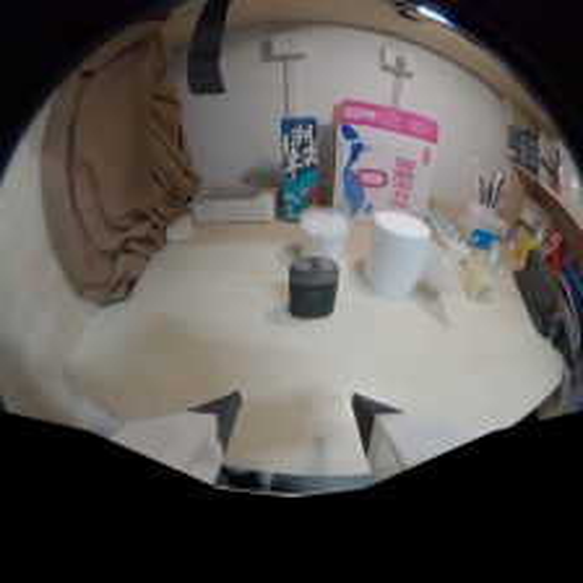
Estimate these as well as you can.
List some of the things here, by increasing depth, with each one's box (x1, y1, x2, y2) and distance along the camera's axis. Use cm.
white paper roll: [364, 211, 432, 299], 25.8 cm
clear plastic cup: [299, 208, 351, 268], 31.1 cm
blue carton: [281, 117, 318, 221], 35.4 cm
pink and white box: [333, 102, 440, 224], 36.5 cm
white router box: [190, 185, 278, 224], 46.3 cm

